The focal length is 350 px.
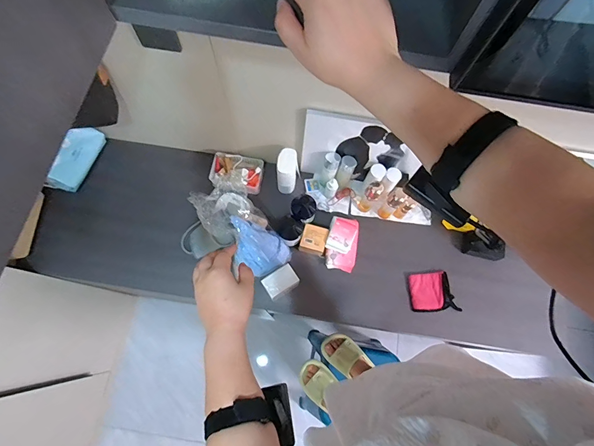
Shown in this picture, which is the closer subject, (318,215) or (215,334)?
(215,334)

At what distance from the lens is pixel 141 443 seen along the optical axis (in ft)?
5.345

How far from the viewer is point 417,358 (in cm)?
83.0

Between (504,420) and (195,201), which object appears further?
(195,201)

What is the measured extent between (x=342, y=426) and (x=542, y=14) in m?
0.655

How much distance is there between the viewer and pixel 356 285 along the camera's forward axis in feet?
3.685

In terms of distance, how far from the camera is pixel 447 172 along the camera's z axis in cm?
29.9

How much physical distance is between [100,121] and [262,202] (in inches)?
20.21

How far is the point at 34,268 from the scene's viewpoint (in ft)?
3.441

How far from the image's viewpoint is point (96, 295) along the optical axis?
159.0 cm

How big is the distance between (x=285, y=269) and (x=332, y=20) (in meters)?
0.732

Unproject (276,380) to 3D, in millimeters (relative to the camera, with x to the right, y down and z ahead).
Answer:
(-100, 779, 1719)

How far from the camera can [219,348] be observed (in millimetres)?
411

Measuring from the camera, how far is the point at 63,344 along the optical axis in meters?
1.454

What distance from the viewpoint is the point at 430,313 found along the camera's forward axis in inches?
43.95

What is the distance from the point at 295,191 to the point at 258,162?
160mm

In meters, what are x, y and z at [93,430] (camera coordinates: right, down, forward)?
(-0.900, 0.917, 1.536)

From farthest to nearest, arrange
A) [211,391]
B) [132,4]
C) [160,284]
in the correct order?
[160,284] > [211,391] > [132,4]

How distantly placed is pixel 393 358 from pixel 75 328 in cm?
134.6

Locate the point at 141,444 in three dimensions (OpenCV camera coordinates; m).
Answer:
(-0.728, 1.042, 1.631)

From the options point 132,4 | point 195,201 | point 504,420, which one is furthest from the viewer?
point 195,201

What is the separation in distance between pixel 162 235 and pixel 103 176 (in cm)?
32.4

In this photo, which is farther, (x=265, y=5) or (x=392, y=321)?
(x=392, y=321)
